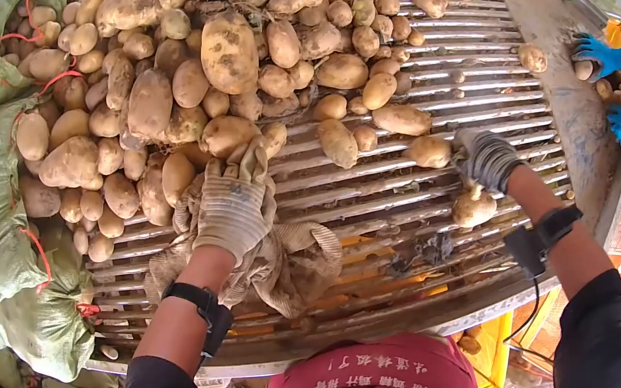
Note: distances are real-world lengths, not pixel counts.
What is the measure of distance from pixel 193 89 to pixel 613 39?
1254mm

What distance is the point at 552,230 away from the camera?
0.27 m

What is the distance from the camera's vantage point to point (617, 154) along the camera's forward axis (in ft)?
1.50

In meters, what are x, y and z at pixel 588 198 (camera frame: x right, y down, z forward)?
(0.593, 0.018, 0.444)

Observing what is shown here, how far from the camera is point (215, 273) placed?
33.0cm

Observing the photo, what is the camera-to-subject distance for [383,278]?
1.557ft

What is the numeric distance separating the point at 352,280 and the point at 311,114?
0.28 meters

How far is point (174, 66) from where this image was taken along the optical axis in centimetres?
37.9

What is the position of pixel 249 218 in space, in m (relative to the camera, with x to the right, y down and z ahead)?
(-0.079, 0.032, 0.384)

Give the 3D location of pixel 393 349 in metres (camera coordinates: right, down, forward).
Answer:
(0.101, 0.208, 0.351)

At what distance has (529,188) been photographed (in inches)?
12.42

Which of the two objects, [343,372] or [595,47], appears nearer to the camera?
[343,372]

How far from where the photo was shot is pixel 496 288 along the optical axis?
45.8 centimetres

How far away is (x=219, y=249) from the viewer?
368 millimetres

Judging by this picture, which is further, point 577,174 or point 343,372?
point 577,174

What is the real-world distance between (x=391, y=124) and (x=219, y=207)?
0.954 feet

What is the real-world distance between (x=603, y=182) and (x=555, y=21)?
0.45 metres

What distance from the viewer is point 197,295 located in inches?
11.71

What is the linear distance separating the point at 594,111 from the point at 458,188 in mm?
473

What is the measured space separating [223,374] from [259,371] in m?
0.07
